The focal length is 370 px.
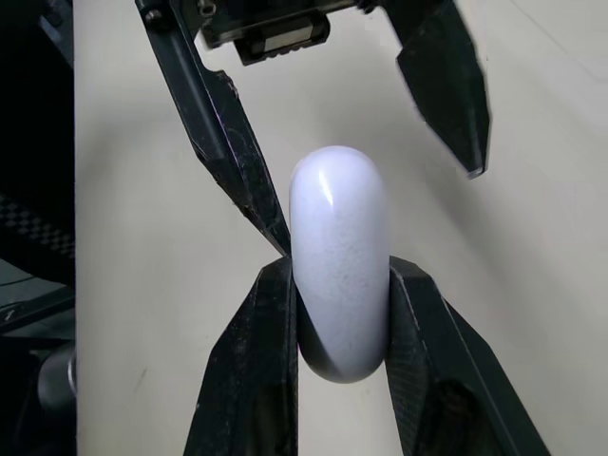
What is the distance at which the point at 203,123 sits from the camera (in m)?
0.10

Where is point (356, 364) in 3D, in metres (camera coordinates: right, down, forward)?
(0.010, 0.027, 0.074)

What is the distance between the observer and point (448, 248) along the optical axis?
0.717ft

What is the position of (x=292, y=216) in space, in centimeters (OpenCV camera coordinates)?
(-0.3, -0.3, 7.9)

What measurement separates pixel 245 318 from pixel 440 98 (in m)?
0.09

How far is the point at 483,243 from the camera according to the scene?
216mm

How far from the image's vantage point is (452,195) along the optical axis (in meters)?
0.23

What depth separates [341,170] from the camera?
74 mm

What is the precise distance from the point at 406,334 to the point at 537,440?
0.02 m

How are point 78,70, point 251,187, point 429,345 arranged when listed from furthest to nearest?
1. point 78,70
2. point 251,187
3. point 429,345

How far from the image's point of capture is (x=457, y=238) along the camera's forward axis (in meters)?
0.22

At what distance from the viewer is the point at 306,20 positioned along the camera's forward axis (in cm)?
13.3

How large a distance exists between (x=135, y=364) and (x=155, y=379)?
0.059 feet

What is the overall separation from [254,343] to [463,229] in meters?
0.19

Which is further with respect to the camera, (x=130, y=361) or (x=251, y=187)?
(x=130, y=361)

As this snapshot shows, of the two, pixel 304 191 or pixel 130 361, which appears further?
pixel 130 361

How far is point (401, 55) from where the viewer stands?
12.5cm

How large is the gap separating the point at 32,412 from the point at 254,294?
37.6 centimetres

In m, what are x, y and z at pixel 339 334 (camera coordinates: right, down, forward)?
(0.007, 0.020, 0.072)

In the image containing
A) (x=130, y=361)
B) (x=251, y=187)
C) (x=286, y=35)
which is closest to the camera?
(x=251, y=187)

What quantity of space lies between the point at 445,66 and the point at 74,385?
0.39 meters

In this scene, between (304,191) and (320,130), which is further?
(320,130)

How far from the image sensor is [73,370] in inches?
13.71
